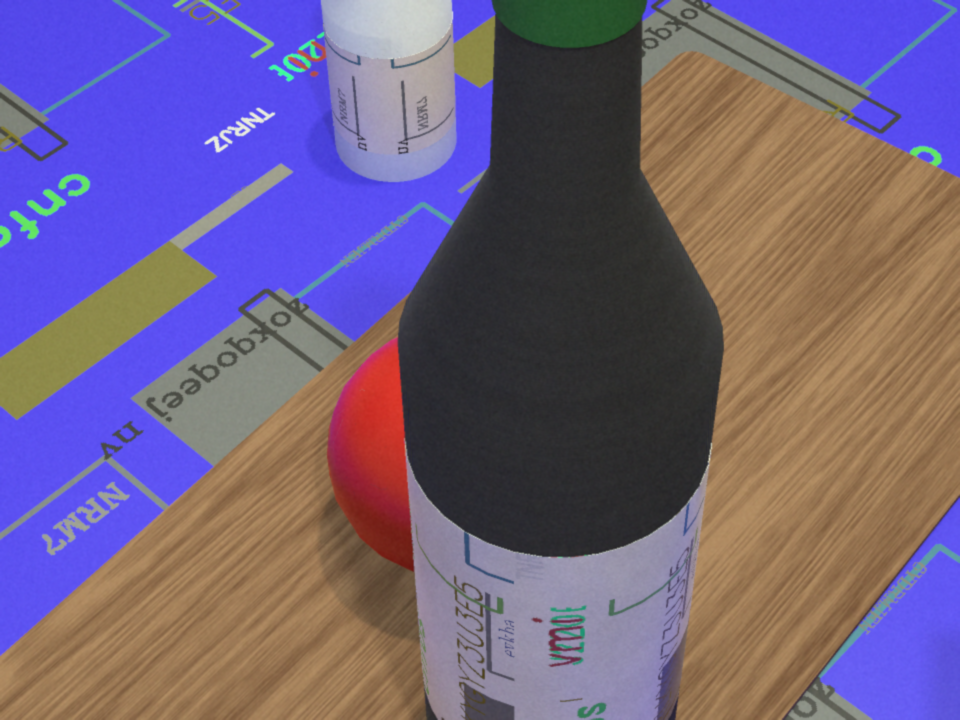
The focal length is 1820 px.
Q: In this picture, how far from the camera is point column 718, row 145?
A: The depth is 73.6 centimetres.
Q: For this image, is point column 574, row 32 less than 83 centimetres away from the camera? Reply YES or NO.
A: YES
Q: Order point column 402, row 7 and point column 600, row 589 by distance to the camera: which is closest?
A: point column 600, row 589
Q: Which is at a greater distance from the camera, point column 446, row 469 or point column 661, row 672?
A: I think point column 661, row 672.
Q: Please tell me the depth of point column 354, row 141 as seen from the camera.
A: The camera is 72.0 centimetres from point column 354, row 141.
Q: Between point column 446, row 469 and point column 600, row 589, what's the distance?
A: Approximately 5.2 centimetres.
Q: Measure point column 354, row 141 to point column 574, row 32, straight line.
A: ~39.0 centimetres
